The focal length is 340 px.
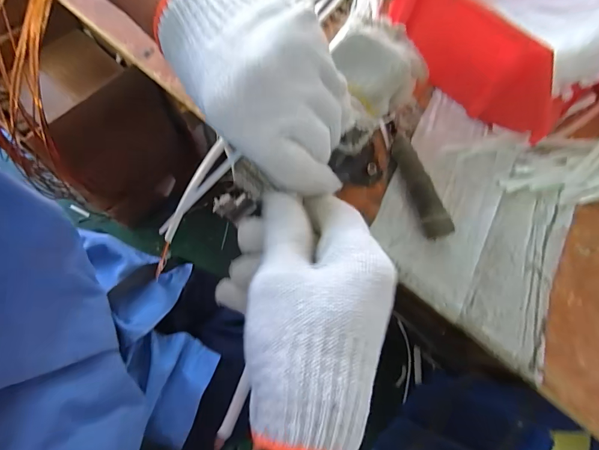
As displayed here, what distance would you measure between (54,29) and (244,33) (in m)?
0.965

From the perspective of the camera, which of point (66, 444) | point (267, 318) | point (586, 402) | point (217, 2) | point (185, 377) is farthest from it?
point (185, 377)

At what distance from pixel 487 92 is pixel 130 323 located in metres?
0.516

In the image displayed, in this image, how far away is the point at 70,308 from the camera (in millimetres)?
310

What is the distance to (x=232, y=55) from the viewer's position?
0.582 feet

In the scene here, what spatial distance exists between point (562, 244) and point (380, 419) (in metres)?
0.895

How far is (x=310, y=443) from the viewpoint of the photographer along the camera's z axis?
5.60 inches

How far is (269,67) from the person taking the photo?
17.9 cm

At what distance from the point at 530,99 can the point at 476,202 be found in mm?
124

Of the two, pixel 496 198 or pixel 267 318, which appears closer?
pixel 267 318

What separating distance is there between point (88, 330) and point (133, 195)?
0.860m

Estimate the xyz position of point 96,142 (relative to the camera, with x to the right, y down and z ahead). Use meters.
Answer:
(-0.529, -0.215, 0.845)

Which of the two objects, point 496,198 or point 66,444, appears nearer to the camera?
point 66,444

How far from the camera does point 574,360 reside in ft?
1.243

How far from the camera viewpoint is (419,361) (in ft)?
3.730

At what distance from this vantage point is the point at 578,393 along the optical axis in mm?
369

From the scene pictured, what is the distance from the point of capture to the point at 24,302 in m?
0.276

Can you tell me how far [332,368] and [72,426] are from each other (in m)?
0.257

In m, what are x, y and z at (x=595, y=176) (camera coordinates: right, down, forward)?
(0.348, -0.058, 0.445)

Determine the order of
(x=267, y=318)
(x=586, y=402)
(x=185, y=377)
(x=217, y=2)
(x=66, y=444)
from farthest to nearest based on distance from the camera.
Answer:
(x=185, y=377) → (x=586, y=402) → (x=66, y=444) → (x=217, y=2) → (x=267, y=318)

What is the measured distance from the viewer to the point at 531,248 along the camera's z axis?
41.3 cm

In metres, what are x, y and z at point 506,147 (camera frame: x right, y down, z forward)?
(0.246, -0.094, 0.439)

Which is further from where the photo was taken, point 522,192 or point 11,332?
point 522,192
